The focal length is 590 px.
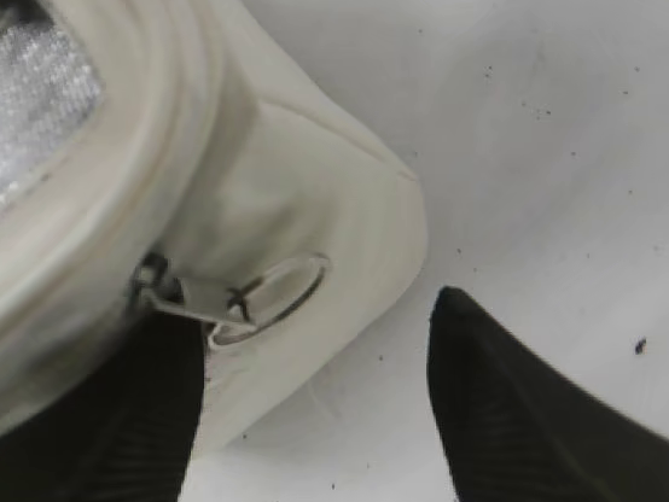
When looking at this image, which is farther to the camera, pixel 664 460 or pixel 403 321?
pixel 403 321

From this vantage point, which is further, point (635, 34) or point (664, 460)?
point (635, 34)

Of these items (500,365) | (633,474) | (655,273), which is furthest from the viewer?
(655,273)

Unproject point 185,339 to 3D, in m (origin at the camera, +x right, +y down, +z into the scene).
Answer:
(-0.027, 0.016, 0.106)

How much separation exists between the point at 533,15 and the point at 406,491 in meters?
0.138

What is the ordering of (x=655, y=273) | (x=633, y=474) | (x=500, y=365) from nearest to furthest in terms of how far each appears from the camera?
(x=633, y=474) → (x=500, y=365) → (x=655, y=273)

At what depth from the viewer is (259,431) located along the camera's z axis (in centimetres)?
18.1

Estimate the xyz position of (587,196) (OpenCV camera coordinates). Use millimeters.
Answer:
(68, -15, 160)

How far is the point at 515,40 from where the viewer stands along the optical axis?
170 millimetres

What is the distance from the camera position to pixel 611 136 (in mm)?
160

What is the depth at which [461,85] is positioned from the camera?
6.84 inches

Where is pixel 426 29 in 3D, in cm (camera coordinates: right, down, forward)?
(2.8, -6.8, 17.8)

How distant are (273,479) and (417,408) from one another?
4.8cm

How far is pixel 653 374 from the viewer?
15.1 cm

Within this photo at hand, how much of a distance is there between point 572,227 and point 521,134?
3.0cm

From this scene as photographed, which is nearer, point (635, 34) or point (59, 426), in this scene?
point (59, 426)

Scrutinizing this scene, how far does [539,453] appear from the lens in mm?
71

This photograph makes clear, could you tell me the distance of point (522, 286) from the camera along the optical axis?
163mm

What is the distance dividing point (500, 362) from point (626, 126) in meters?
0.100

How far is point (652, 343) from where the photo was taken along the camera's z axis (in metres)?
0.152

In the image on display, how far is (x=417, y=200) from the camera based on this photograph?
172 mm

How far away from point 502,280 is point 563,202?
0.087 feet

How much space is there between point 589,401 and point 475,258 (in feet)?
0.286
